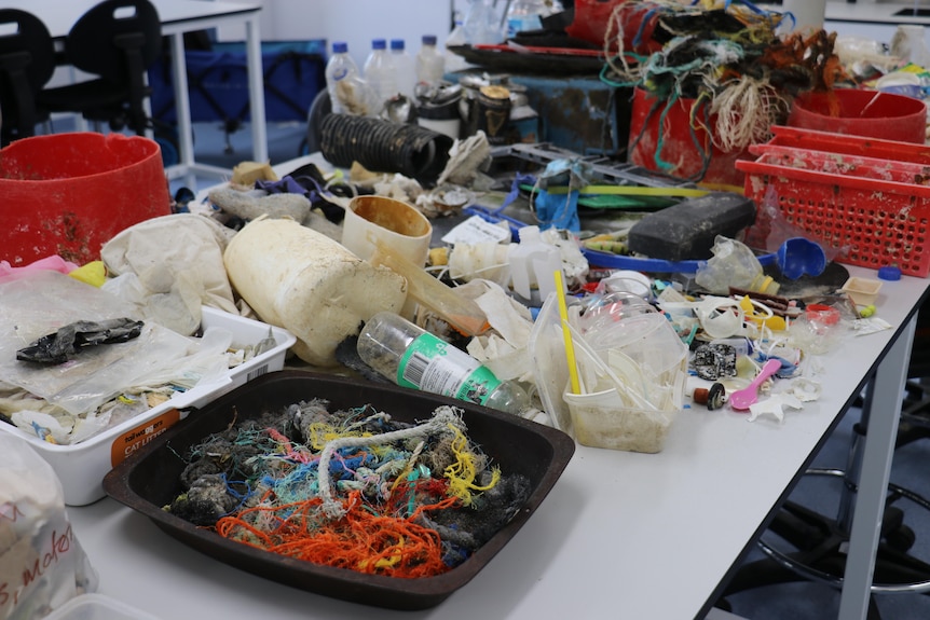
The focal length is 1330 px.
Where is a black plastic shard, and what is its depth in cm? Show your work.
Location: (692, 226)
Opposite edges: (629, 247), (754, 206)
Size in pixels = √((754 - 629)² + (247 - 206)²) = 132 px
Physical size ≈ 15.8 cm
Depth = focal length × physical size / size in pixels = 1330 × 15.8 / 132 = 159.2 cm
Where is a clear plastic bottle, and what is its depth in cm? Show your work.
Location: (433, 363)
Opposite edges: (361, 331), (528, 407)
Size in pixels = √((528 - 361)² + (407 - 331)²) = 183 px
Physical size ≈ 17.9 cm
Depth = focal length × physical size / size in pixels = 1330 × 17.9 / 183 = 130.1 cm
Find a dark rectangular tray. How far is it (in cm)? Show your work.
Location: (401, 403)
Opposite edges: (104, 481), (560, 474)
Size in pixels = √((560 - 104)² + (481 - 474)²) = 456 px
Physical size ≈ 40.9 cm
Depth = focal length × physical size / size in pixels = 1330 × 40.9 / 456 = 119.3 cm
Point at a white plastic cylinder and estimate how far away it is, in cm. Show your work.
Location: (308, 286)
Opposite edges: (228, 247), (398, 310)
Size in pixels = √((398 - 228)² + (310 - 247)²) = 181 px
Physical size ≈ 18.5 cm
Depth = focal length × physical size / size in pixels = 1330 × 18.5 / 181 = 135.9 cm
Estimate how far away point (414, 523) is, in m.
1.14
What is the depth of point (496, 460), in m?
1.23
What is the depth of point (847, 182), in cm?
160.2
